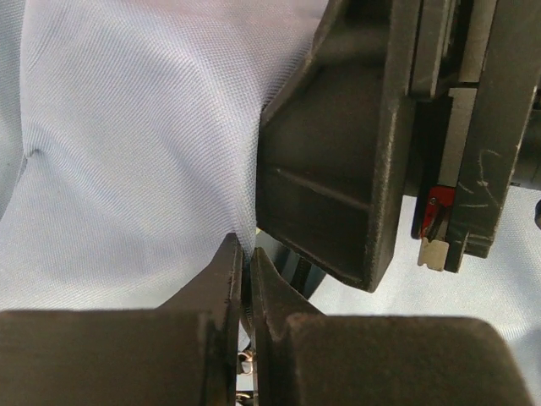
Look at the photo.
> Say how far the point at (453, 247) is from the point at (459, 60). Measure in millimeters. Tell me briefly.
The Euclidean distance from the point at (453, 247) to the point at (459, 60) measures 46 millimeters.
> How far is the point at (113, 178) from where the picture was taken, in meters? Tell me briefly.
The point at (113, 178) appears at a camera distance of 0.164 meters.
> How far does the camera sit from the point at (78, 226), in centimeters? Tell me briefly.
Measured from the camera, the point at (78, 226) is 17.8 centimeters away.
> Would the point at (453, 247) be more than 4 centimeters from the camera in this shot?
yes
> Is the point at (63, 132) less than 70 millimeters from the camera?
no
